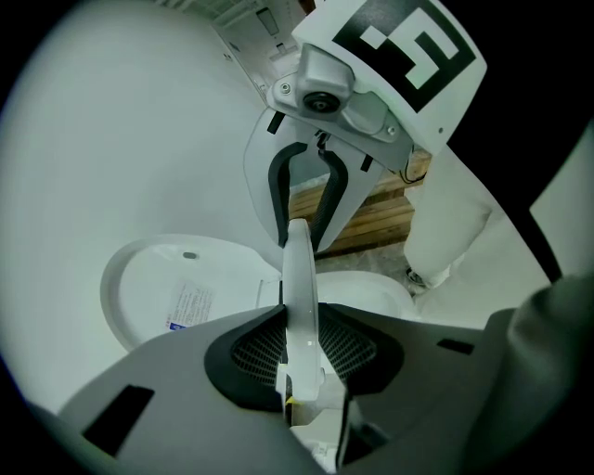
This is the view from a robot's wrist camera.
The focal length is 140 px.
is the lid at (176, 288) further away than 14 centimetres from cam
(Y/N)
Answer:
Y
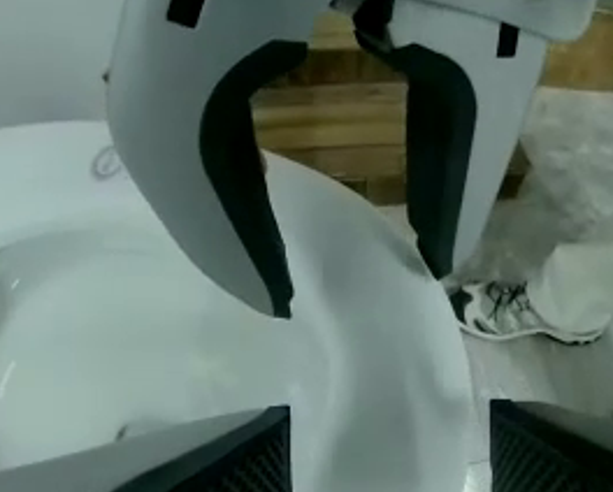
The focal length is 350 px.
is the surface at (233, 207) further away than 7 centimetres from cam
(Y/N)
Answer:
Y
